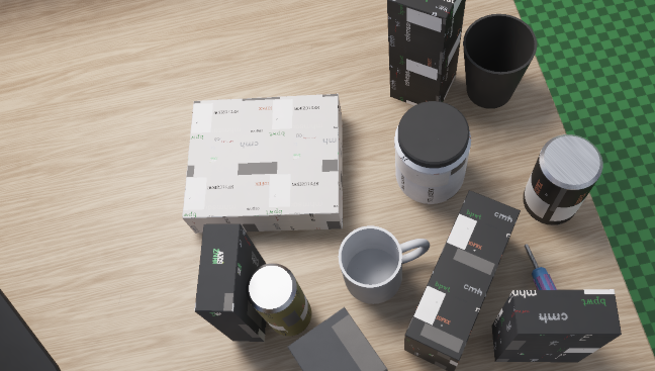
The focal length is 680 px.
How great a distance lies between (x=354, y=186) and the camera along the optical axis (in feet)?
2.88

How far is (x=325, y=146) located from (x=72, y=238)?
358 millimetres

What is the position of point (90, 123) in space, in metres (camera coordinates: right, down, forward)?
(-0.337, -0.088, 0.955)

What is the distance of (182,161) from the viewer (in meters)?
0.92

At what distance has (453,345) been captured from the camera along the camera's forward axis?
695mm

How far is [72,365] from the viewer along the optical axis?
0.82 meters

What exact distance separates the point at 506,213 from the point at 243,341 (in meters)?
0.34

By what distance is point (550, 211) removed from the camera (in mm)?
789

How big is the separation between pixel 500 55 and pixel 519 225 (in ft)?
0.75

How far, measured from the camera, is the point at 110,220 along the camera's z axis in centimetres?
89.3

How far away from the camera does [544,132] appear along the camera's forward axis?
87.8 cm

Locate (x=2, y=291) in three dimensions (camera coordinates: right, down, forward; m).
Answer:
(-0.417, 0.136, 0.868)

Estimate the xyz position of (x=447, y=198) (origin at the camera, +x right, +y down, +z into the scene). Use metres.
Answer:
(0.149, 0.016, 0.845)

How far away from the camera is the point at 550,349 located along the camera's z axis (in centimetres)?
69.1

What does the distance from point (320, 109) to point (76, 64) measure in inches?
15.77

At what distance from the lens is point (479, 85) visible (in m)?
0.84
